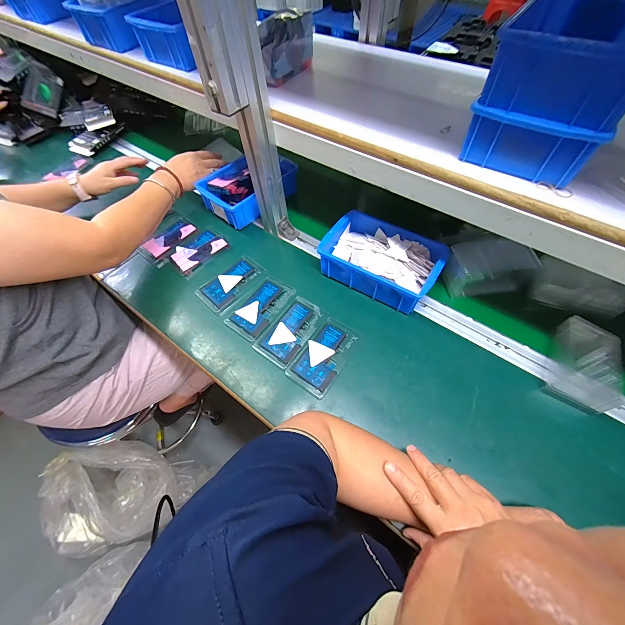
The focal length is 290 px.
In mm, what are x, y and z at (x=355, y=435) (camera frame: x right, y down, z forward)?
(53, 150, 360)

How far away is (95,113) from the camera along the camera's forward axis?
821 mm

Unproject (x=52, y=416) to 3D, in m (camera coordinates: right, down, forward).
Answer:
(-0.500, 0.201, 0.566)

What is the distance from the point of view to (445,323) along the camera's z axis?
0.508m

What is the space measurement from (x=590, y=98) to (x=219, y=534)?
0.431 m

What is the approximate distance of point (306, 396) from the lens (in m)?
0.446

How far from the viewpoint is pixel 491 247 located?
0.505m

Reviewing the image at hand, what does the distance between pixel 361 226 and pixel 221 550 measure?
0.550 m

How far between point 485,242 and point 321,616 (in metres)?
0.541

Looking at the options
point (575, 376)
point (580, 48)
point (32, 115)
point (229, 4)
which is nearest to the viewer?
point (580, 48)

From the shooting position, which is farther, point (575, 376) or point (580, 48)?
point (575, 376)

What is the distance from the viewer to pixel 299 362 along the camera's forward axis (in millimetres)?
470

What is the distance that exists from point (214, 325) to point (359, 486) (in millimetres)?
340

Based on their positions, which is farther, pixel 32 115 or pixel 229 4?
pixel 32 115

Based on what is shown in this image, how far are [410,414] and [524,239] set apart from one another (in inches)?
10.71

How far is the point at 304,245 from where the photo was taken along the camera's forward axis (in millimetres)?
609

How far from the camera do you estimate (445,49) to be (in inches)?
24.22

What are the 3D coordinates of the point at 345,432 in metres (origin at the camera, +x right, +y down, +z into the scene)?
(0.041, 0.146, 0.359)

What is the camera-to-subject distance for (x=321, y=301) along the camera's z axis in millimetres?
532

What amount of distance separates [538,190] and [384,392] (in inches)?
12.61

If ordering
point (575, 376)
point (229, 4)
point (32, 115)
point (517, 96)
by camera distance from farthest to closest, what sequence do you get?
1. point (32, 115)
2. point (575, 376)
3. point (229, 4)
4. point (517, 96)

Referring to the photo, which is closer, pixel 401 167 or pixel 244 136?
pixel 401 167

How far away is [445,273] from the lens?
533 mm
